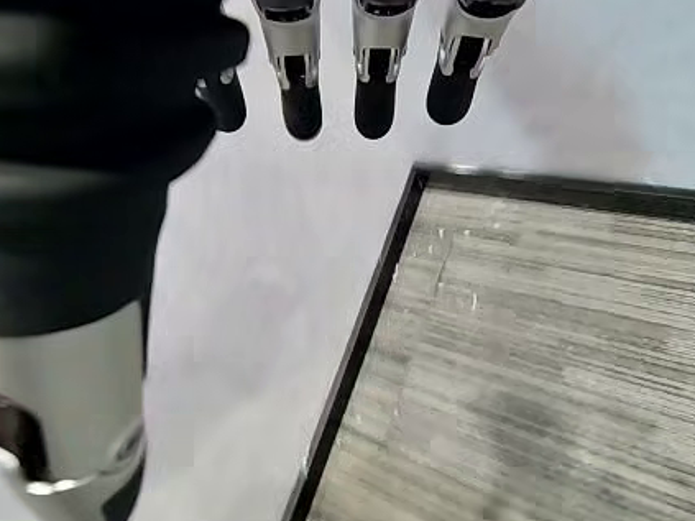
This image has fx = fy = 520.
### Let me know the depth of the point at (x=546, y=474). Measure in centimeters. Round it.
63 cm.

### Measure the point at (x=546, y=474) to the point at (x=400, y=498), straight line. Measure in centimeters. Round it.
18 cm.

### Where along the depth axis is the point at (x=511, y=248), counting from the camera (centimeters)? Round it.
74 cm.

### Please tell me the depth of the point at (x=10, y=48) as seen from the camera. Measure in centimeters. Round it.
5 cm.

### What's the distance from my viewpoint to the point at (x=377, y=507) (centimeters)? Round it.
68 cm.

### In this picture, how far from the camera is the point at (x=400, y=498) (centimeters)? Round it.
68 cm.

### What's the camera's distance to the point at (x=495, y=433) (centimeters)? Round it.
66 cm.

